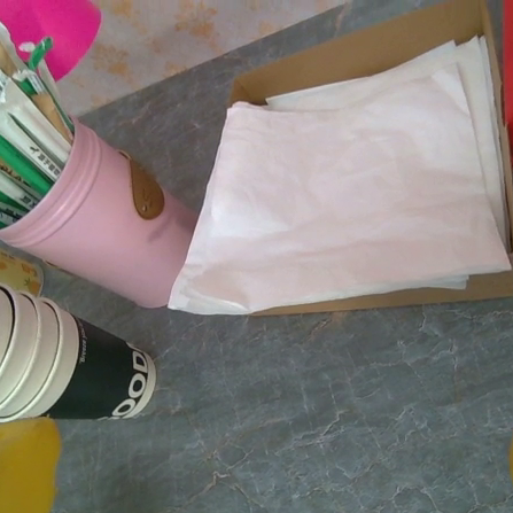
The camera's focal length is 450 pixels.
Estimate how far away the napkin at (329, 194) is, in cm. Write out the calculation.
Actual size ≈ 20.6 cm
Opposite edges: (199, 219), (480, 166)
Size in pixels = √((480 − 199)² + (219 − 166)²) = 286 px
Depth = focal length × actual size / size in pixels = 450 × 20.6 / 286 = 32.4 cm
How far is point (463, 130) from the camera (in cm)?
31.6
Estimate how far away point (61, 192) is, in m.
0.29
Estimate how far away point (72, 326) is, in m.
0.32
